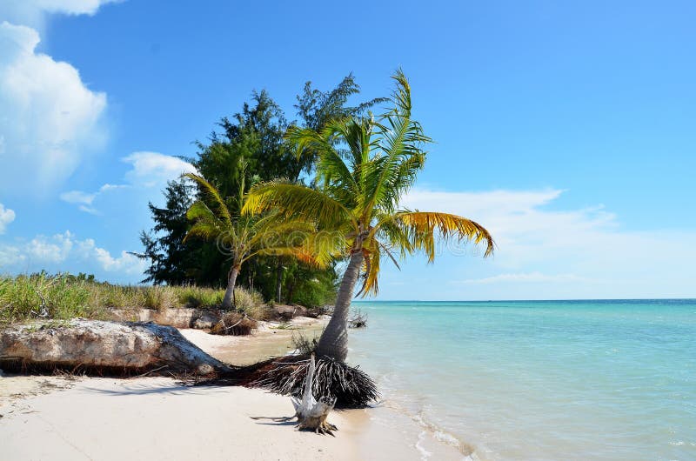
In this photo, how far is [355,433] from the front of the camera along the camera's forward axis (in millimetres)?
5438

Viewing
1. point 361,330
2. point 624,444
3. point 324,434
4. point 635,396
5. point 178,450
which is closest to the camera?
point 178,450

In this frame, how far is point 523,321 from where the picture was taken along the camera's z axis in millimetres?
36375

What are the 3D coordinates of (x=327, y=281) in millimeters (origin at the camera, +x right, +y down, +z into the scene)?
(-1606, 3998, 33094)

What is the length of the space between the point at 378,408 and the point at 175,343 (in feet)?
12.2

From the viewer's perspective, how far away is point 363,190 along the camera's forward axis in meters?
8.50

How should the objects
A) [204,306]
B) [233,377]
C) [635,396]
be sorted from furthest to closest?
1. [204,306]
2. [635,396]
3. [233,377]

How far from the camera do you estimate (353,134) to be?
29.4 ft

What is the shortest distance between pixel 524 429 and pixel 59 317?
24.2 feet

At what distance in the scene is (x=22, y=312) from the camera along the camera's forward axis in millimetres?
6477

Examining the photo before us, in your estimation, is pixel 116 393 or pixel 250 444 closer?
pixel 250 444

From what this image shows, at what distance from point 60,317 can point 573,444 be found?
308 inches

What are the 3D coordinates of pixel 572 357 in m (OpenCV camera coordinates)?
(7.45, 4.20, 13.96)

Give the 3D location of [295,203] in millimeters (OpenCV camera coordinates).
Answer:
(-1070, -539, 8562)

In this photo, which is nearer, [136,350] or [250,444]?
[250,444]

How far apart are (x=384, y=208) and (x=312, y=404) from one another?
454 cm

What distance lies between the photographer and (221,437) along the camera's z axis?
4.20 m

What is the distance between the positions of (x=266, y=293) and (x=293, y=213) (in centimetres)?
2219

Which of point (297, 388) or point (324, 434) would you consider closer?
point (324, 434)

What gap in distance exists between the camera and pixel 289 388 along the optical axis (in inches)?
258

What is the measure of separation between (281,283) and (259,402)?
77.6 ft

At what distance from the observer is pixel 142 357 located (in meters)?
6.77

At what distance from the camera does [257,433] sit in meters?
4.46
